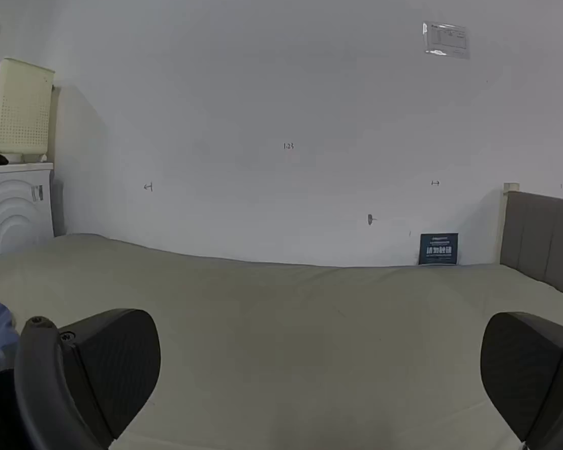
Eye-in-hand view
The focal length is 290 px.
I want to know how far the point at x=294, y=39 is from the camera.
1012 mm.

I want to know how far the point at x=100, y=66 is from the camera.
1166 mm.

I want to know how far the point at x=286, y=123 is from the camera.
1089 mm.

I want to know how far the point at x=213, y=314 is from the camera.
737 mm.

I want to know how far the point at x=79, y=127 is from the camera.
1248 mm.

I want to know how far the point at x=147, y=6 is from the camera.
1067 mm.

